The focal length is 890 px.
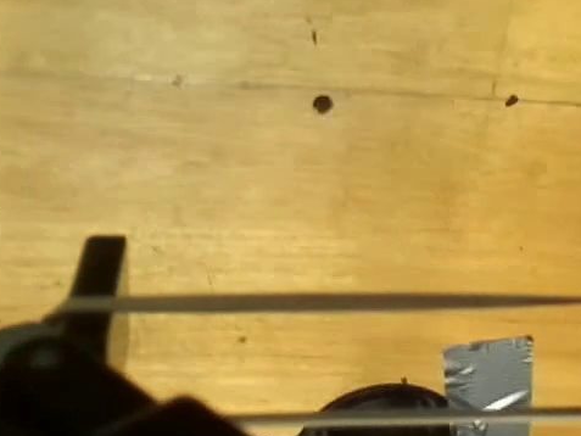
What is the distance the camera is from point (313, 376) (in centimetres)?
48.8

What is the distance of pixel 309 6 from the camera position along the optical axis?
395 mm

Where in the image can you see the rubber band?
(336, 301)

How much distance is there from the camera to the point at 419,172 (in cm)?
44.3

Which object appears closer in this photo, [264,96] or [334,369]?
[264,96]

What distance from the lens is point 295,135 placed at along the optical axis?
0.42 metres

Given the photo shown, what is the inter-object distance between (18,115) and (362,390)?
0.769 ft

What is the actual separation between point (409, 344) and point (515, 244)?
76 mm

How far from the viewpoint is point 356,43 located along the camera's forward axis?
1.333ft

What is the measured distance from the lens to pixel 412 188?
1.465ft

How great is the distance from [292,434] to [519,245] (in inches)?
6.23

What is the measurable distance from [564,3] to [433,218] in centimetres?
11.9

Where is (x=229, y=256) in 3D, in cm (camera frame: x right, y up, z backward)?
(-3.1, -1.9, -44.8)

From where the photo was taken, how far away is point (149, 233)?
436mm

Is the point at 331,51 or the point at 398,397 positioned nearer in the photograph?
the point at 331,51

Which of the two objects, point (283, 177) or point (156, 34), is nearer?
point (156, 34)

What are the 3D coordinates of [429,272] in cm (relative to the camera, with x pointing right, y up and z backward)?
(7.0, -2.7, -47.0)

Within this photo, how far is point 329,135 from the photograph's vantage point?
0.43 m
